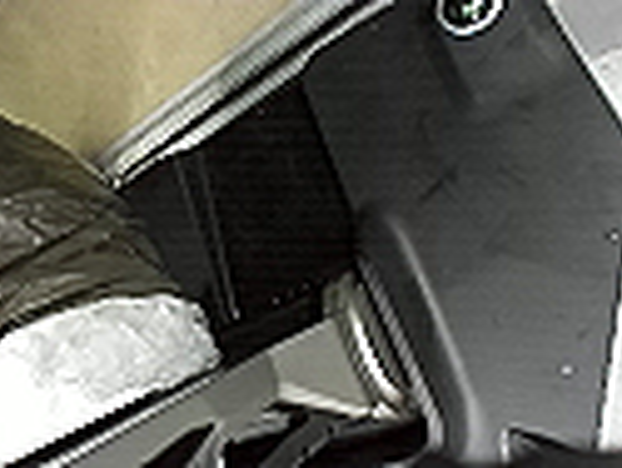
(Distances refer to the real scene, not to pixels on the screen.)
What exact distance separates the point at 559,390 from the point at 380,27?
357 mm

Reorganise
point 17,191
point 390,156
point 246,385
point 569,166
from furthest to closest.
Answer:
1. point 390,156
2. point 569,166
3. point 17,191
4. point 246,385

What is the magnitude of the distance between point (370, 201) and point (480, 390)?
7.55 inches

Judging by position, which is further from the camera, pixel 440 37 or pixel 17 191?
pixel 440 37

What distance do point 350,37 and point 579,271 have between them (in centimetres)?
29.6

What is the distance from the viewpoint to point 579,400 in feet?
1.179

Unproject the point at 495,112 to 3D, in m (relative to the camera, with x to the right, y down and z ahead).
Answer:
(0.159, -0.106, 0.391)

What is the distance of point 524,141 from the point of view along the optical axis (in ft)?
1.250

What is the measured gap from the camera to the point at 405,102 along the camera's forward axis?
422 millimetres

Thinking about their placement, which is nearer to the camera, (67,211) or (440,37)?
(67,211)

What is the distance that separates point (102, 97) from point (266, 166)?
1.972 ft

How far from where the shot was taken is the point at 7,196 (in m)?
0.298

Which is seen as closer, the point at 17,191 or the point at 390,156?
the point at 17,191

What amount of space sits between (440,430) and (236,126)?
0.381 m

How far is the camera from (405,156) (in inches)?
16.56

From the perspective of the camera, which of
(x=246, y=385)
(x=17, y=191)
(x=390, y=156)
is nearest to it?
(x=246, y=385)

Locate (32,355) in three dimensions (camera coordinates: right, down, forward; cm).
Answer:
(-15.9, 7.0, 25.4)

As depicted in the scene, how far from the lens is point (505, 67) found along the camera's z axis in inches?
15.27

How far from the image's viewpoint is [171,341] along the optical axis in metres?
0.268

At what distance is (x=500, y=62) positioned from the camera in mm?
389

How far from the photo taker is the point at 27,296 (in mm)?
268

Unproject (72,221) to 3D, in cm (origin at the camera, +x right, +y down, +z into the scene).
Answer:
(-16.7, -0.9, 31.2)

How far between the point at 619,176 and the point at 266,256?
32.7 centimetres
